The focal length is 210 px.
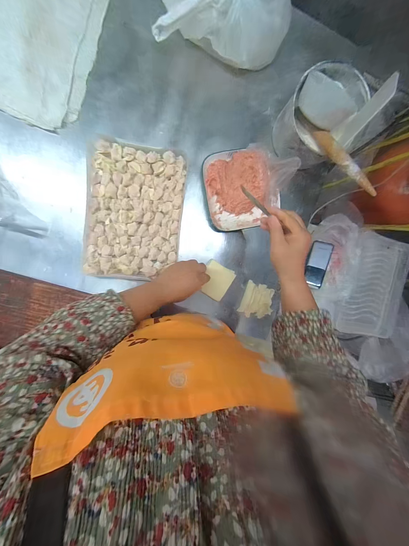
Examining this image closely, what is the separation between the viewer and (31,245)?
493 millimetres

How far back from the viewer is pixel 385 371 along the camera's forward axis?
69.4cm

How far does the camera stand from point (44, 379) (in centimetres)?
22.6

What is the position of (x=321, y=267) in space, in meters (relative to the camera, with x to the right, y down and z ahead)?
(0.317, -0.015, 0.574)

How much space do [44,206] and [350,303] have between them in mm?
856

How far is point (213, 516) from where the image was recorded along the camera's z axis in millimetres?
139

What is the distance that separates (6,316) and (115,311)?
1359mm

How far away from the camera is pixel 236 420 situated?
0.203 m

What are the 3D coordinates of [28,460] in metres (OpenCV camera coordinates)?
(-0.122, 0.130, 0.147)

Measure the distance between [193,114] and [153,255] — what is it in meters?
0.344

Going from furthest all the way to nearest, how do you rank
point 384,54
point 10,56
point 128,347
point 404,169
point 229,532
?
point 404,169, point 384,54, point 10,56, point 128,347, point 229,532

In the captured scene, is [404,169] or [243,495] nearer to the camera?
[243,495]

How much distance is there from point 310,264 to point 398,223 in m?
0.534

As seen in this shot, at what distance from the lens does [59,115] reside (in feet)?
1.514

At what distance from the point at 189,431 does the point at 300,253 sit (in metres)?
0.285

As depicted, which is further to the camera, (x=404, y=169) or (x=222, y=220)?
(x=404, y=169)

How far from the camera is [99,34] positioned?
0.448 meters

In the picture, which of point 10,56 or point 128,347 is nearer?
point 128,347

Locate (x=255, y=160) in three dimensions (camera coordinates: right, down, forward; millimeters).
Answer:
(115, -254, 479)

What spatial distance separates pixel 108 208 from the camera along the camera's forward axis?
19.03 inches

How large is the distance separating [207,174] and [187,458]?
0.502m

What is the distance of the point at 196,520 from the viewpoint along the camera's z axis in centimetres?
13.0

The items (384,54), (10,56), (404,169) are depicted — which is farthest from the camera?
(404,169)
